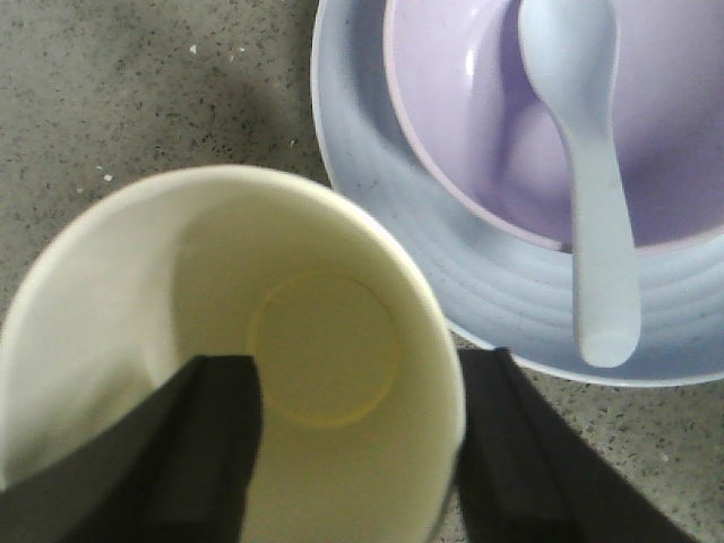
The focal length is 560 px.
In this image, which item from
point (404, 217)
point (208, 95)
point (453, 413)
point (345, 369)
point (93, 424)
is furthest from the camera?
point (208, 95)

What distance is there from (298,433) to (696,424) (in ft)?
0.532

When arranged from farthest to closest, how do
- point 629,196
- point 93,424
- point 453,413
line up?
point 629,196 → point 93,424 → point 453,413

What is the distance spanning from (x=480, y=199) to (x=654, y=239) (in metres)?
0.052

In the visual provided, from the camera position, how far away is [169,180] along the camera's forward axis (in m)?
0.096

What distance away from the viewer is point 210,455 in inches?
2.98

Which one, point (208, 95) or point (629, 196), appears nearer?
point (629, 196)

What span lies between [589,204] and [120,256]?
5.04 inches

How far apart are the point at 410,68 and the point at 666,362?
0.450 feet

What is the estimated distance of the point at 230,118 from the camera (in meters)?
0.245

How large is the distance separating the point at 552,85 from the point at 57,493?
0.196 metres

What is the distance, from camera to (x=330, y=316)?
0.548 ft

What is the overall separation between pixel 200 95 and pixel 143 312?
14.8 cm

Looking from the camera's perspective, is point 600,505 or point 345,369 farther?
point 345,369

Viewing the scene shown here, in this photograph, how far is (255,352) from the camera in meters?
0.167

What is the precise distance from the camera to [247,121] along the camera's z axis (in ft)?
0.802

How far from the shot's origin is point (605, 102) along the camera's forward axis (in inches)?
7.55

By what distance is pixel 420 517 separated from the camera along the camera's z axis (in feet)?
0.311

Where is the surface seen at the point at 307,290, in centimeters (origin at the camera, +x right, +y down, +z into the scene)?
(-1.3, 1.3, 17.0)

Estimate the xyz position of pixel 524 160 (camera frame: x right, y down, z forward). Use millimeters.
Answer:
(67, -34, 217)

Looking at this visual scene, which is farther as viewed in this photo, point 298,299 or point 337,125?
point 337,125

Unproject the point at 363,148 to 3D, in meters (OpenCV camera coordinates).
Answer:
(0.005, -0.039, 0.219)

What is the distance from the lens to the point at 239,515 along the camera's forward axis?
82mm
